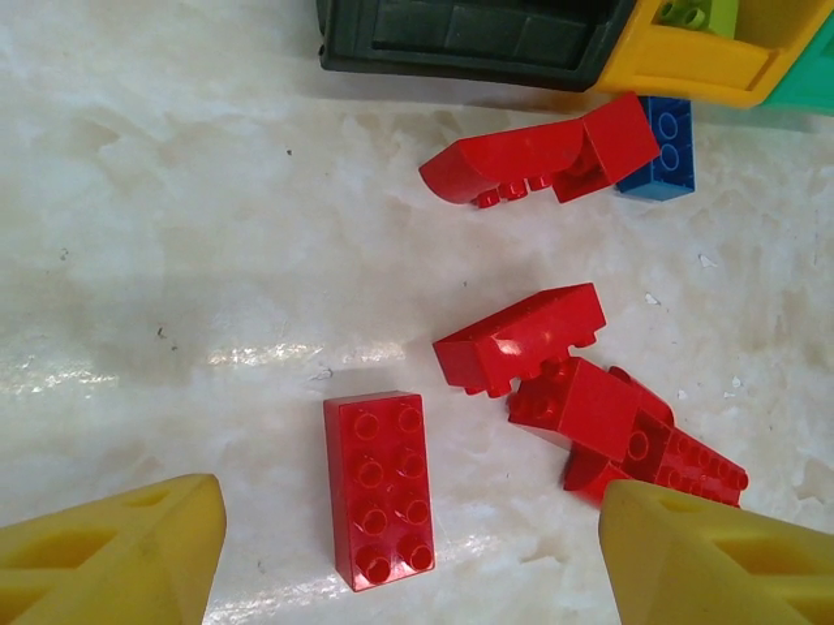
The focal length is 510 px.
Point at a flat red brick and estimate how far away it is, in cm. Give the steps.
Location: (377, 488)
Edges: (371, 394), (387, 583)
Span in the image = sqrt((387 - 371)**2 + (583 - 394)**2) = 190 px
Actual span ~ 6.3 cm
Distance = focal length * actual span / span in the image = 510 * 6.3 / 190 = 16.9 cm
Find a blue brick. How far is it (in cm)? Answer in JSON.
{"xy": [658, 146], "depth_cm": 25.0}
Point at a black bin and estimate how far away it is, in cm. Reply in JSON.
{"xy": [456, 31], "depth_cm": 17.8}
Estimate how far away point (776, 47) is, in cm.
25.2
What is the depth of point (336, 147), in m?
0.200
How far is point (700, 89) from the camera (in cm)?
24.7
